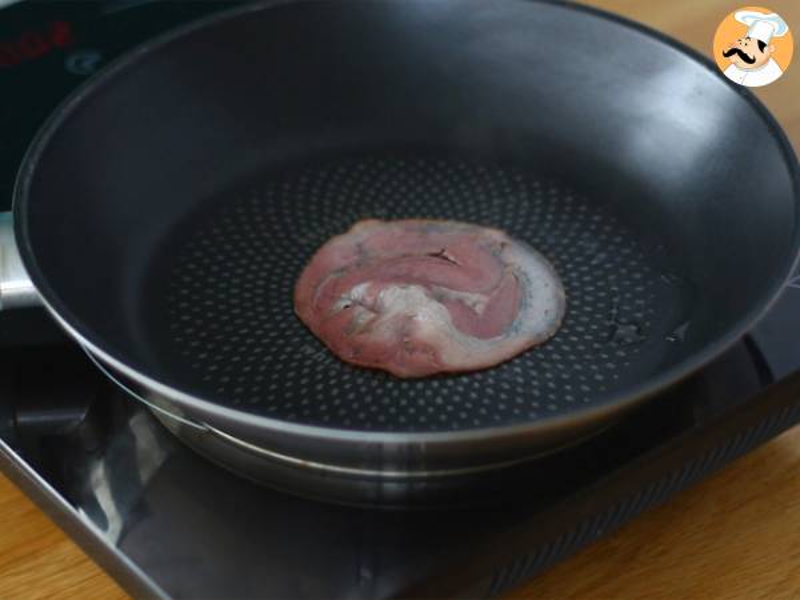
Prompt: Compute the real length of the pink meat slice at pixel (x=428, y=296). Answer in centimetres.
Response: 9.3 cm

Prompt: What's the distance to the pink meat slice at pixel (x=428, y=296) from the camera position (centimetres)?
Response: 58.3 cm

